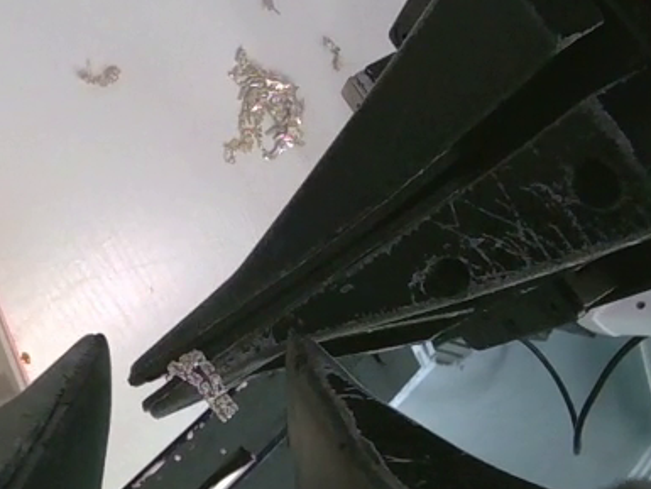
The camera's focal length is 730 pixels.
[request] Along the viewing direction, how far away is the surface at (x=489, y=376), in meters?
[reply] Around 0.728 meters.
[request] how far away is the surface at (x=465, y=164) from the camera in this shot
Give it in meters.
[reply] Around 0.133 meters.
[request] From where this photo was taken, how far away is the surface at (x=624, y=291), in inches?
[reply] Around 6.4 inches.
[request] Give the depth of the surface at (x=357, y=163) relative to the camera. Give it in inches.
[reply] Around 5.5 inches.
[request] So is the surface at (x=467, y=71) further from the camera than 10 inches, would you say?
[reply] No.
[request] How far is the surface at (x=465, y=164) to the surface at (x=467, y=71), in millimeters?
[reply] Around 17 millimeters.
